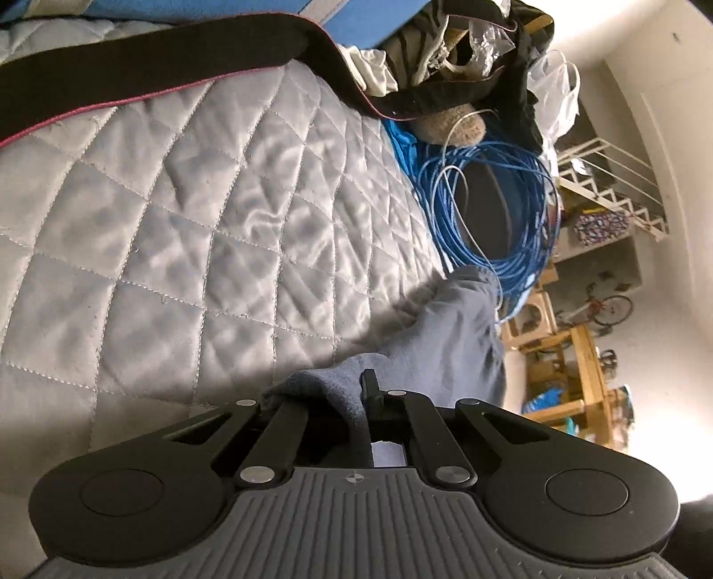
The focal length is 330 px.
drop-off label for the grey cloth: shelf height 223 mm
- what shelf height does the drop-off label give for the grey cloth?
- The label gives a shelf height of 223 mm.
- What's the distance to the spot at x=599, y=328 from the camera position? Reply in plain English.
- Approximately 112.4 inches.
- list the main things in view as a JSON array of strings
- ["black gripper", "dark grey cloth", "silver-grey quilted fabric", "black strap with red edging", "coil of blue cable", "white plastic bag", "wooden table", "bicycle", "white railing"]
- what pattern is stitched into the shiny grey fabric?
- diamond quilting
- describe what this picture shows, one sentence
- A black gripper holds part of a dark grey cloth over a silvery quilted surface, with a coil of blue cable behind it and a room with wooden furniture and a bicycle in the background.
- Estimate the distance between the camera and the quilted bed at pixel x=187, y=232. Reply in plain English.
- Approximately 5.7 inches.
- Is the point at pixel x=469, y=132 more in the foreground than the spot at x=294, y=303? Reply YES or NO.
- NO
- How far is the spot at x=594, y=360 from where the picture was taken? Reply in plain English.
- Roughly 85.4 inches from the viewpoint.
